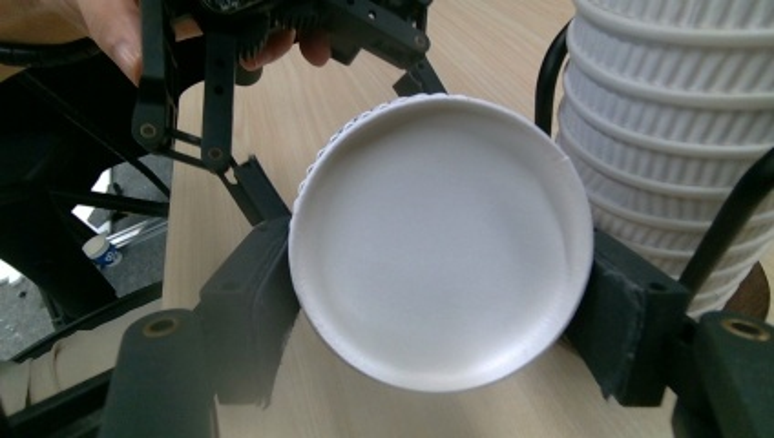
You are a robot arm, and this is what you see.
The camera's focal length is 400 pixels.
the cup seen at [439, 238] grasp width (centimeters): 5.9
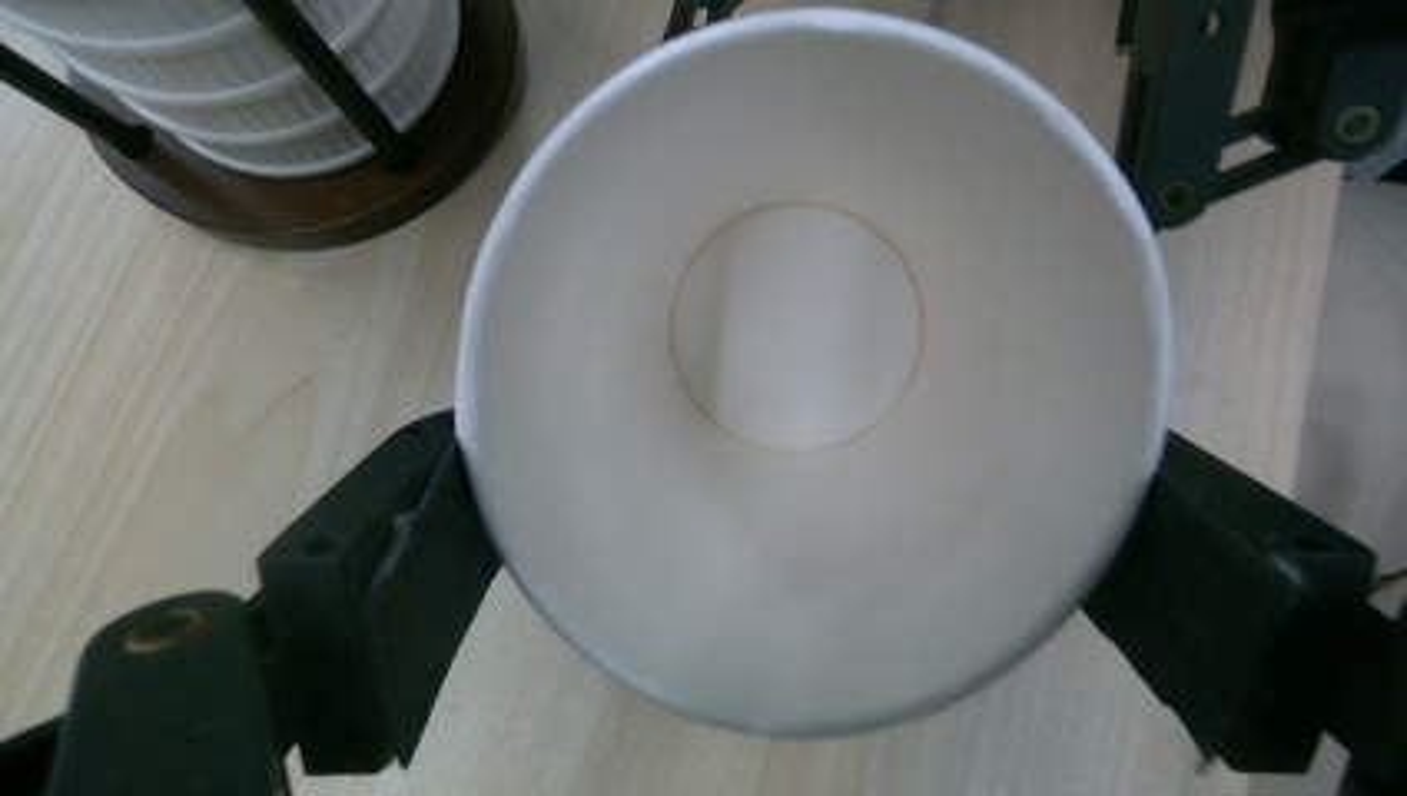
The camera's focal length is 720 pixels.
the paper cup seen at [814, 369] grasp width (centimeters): 7.2
